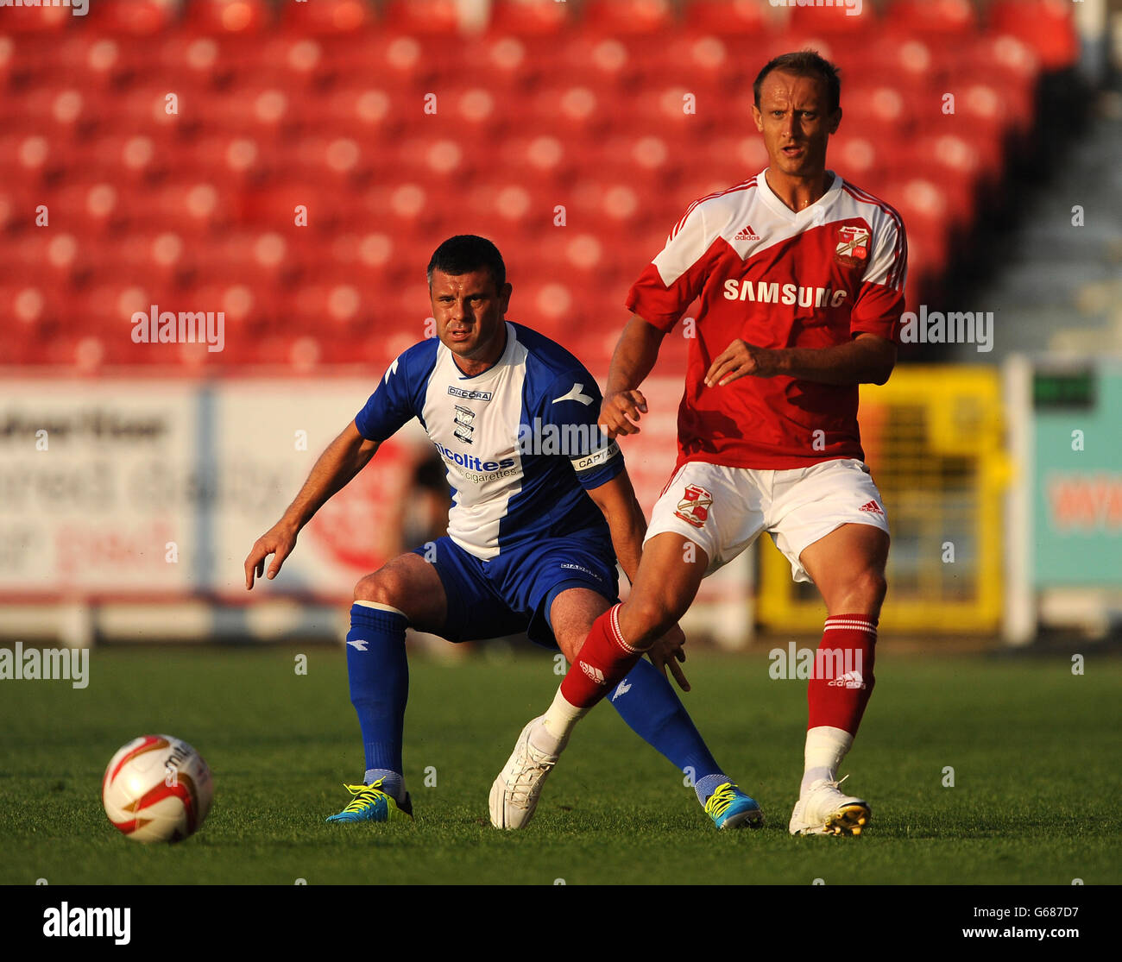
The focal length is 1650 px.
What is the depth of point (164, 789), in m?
4.500
